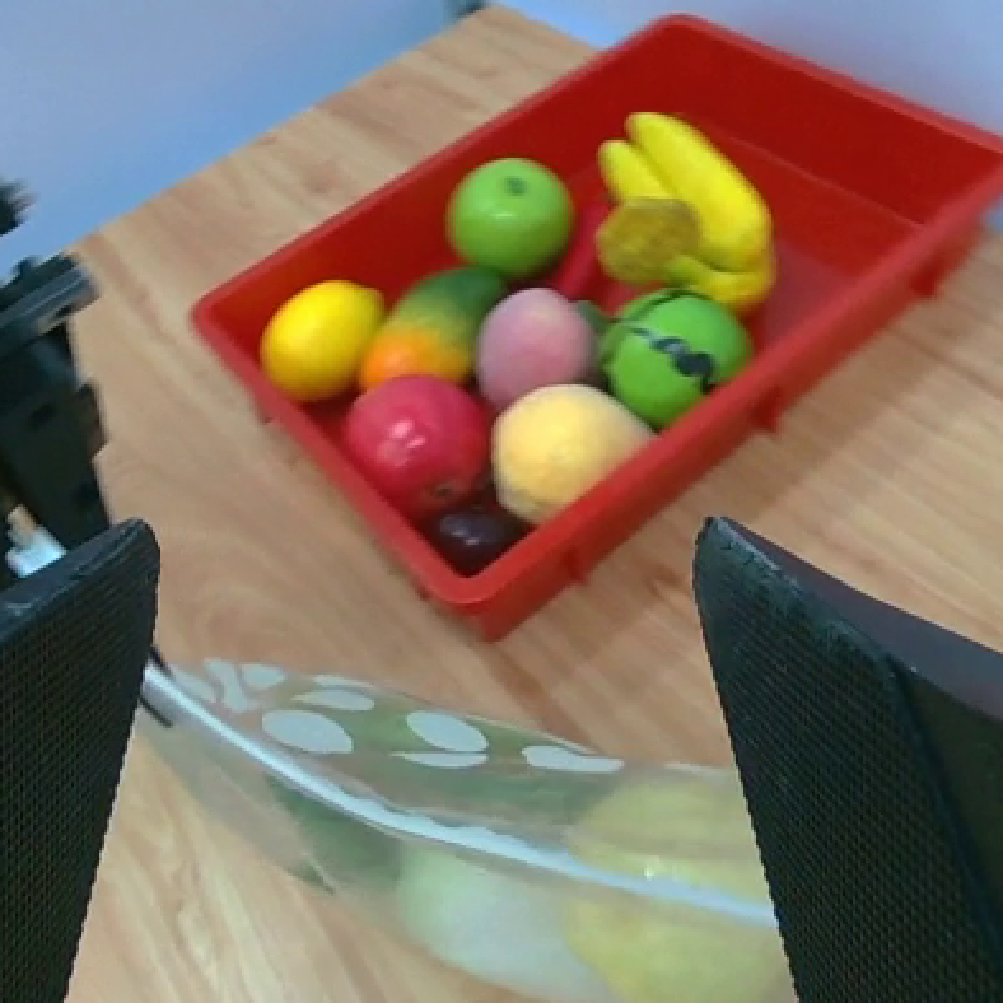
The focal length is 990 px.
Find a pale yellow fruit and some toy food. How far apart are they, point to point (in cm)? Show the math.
Pale yellow fruit: pixel (319, 334), depth ≈ 60.5 cm
Toy food: pixel (431, 329), depth ≈ 58.9 cm
Gap across the image ≈ 6.9 cm
Depth gap = 60.5 − 58.9 = 1.6 cm
Distance = √(gap across the image² + depth gap²) = √(6.9² + 1.6²) = 7.1 cm
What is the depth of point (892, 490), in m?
0.53
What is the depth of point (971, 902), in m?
0.07
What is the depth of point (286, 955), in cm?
43.8
